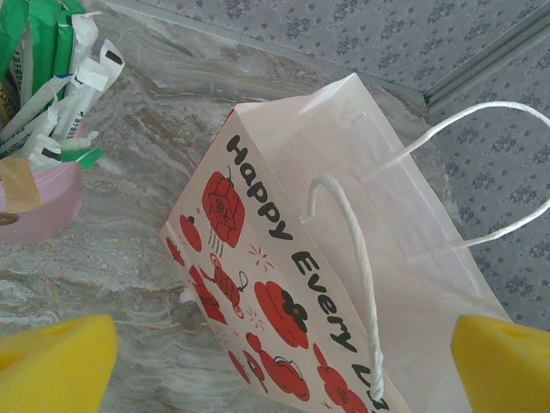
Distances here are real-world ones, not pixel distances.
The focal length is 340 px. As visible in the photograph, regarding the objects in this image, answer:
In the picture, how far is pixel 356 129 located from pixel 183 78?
0.33 metres

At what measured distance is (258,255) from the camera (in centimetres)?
22.7

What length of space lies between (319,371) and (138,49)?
0.47 m

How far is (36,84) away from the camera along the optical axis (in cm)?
22.2

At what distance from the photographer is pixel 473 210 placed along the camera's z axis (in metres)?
0.77

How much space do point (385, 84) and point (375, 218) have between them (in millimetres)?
576

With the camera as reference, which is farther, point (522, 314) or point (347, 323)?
point (522, 314)

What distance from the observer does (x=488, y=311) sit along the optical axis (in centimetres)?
23.1

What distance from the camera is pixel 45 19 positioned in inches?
7.57

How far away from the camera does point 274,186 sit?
0.597 ft

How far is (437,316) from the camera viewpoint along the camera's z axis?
255 mm

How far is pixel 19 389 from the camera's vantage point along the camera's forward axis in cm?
6.1

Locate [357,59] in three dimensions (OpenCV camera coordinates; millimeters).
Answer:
(165, -309, 704)

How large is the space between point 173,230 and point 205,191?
12.1 cm

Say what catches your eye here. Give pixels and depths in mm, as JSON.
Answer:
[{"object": "white paper bag", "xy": [345, 258], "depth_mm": 323}]

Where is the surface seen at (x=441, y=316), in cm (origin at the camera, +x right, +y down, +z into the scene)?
(12.2, 8.2, 25.3)

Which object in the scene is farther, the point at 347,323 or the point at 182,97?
the point at 182,97

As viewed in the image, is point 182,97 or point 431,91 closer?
point 182,97
